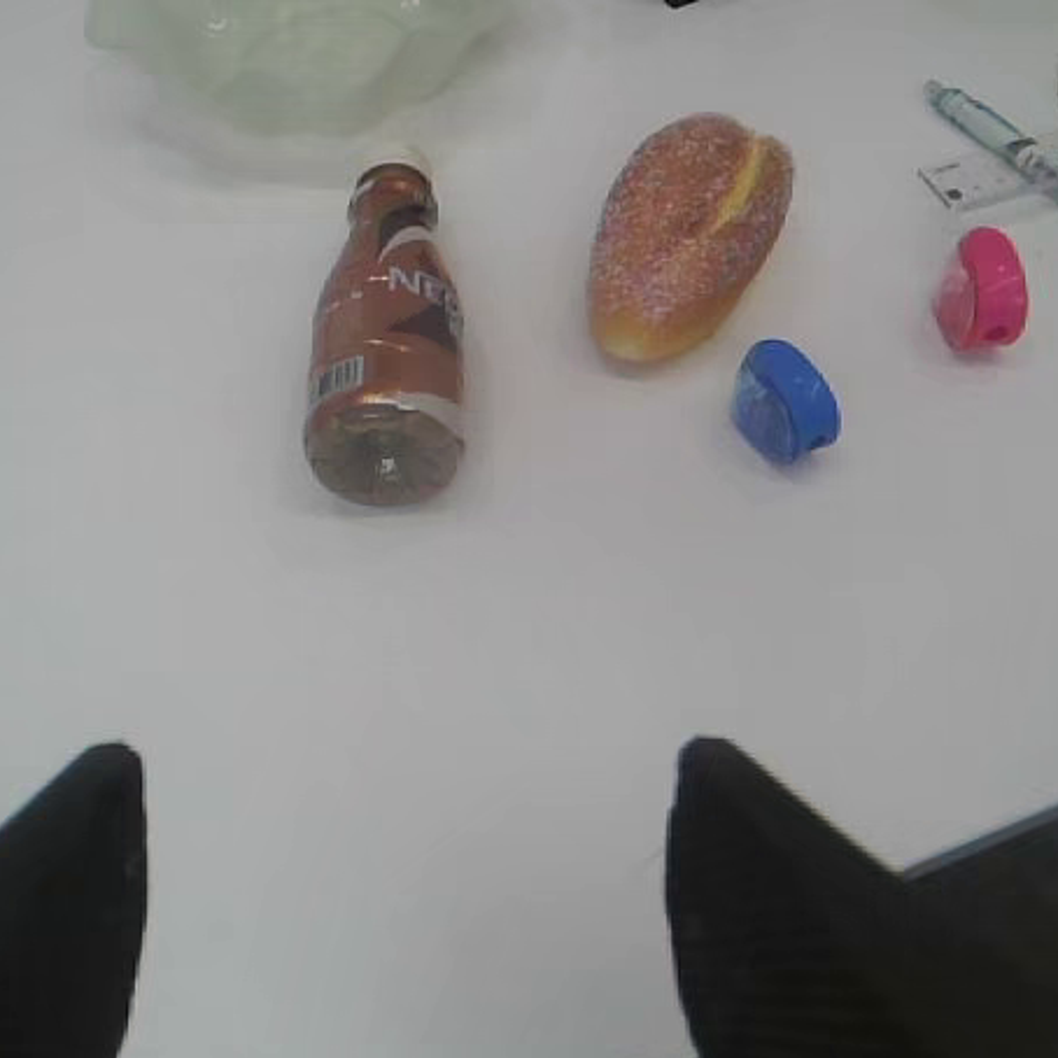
A gripper closing on the bottle at (x=385, y=443) needs an opening of about five centimetres.
The span of the blue sharpener from edge to edge is four centimetres.
The camera is separated from the blue sharpener by thirty-nine centimetres.
